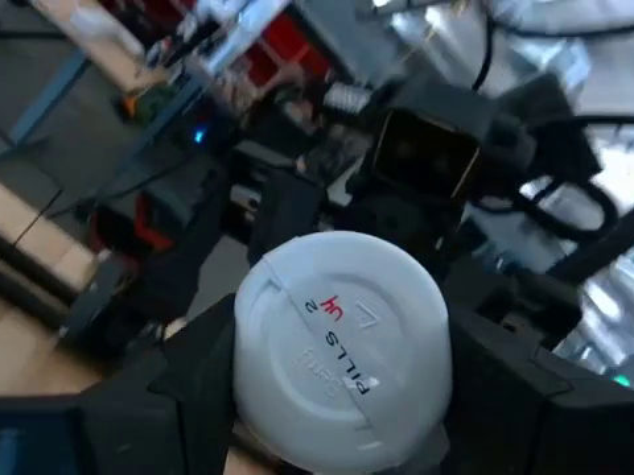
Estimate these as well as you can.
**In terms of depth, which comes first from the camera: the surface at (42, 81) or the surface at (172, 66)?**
surface at (172, 66)

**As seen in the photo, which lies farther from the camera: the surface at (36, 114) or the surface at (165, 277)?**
surface at (36, 114)

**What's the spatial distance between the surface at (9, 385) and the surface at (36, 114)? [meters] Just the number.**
1.93

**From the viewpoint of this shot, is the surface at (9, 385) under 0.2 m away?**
No

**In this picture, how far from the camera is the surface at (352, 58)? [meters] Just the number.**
4.66

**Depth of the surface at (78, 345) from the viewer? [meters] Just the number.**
0.51

